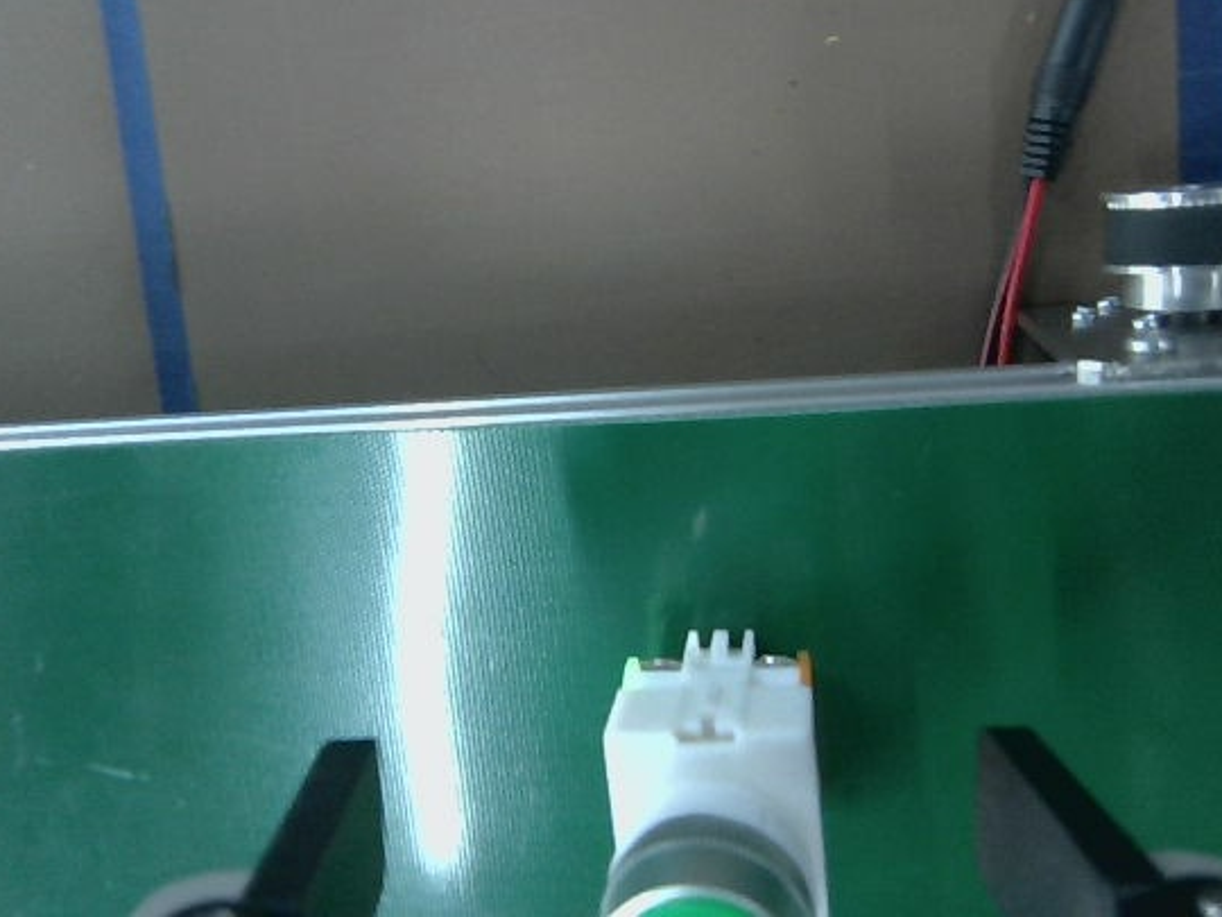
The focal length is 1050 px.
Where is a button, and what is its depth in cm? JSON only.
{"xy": [711, 782], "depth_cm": 15.8}
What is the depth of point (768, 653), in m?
0.179
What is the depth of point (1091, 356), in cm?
16.7
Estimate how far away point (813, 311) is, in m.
0.236
